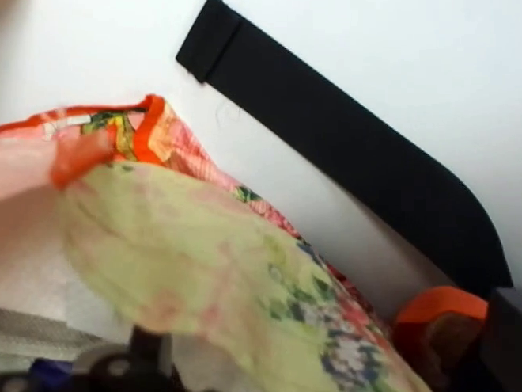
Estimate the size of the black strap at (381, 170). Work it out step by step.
True size ≈ 19.9 cm
Opposite edges: (195, 24), (509, 271)
Size in the image = sqrt((509 - 195)^2 + (271 - 24)^2) = 400 px
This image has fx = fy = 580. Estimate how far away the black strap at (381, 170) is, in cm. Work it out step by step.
Distance = focal length * true size / size in the image = 580 * 19.9 / 400 = 28.9 cm
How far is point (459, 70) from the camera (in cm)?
25.9
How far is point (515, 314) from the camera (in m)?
0.143
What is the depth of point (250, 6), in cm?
27.9
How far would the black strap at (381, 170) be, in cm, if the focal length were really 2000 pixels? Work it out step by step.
Distance = focal length * true size / size in the image = 2000 * 19.9 / 400 = 99.5 cm
